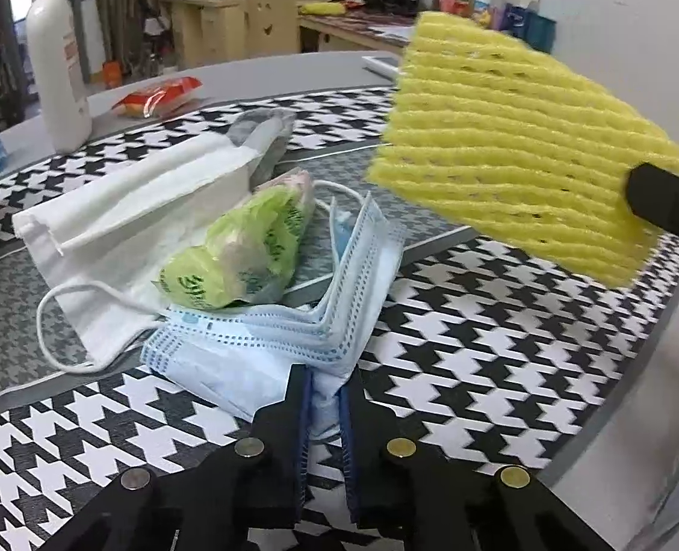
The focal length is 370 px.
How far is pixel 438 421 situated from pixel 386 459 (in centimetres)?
6.2

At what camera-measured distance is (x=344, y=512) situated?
0.101m

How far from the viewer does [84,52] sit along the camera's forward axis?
7.399ft

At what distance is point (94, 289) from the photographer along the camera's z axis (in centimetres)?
12.8

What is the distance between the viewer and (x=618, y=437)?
0.120 meters

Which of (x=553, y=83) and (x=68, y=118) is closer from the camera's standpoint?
(x=553, y=83)

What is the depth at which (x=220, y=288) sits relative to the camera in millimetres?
129

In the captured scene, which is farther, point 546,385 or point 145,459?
point 546,385

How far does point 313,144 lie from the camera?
241 mm

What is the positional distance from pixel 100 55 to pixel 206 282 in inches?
142.17

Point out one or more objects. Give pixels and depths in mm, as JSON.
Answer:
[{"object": "houndstooth tabletop", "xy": [471, 343], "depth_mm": 152}, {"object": "pleated blue face masks", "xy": [260, 343], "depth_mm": 121}, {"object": "crinkly green packet", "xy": [236, 251], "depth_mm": 131}, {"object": "white mask", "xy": [128, 221], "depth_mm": 124}]

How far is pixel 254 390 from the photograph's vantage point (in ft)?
0.379

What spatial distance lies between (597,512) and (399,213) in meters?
0.181

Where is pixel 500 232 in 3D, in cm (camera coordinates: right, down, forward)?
(6.4, -1.7, 13.8)

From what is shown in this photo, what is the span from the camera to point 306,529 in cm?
9.6

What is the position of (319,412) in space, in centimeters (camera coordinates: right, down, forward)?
(-0.6, 4.4, 11.4)

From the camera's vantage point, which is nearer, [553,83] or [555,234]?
[553,83]

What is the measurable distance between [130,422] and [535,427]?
0.153 m
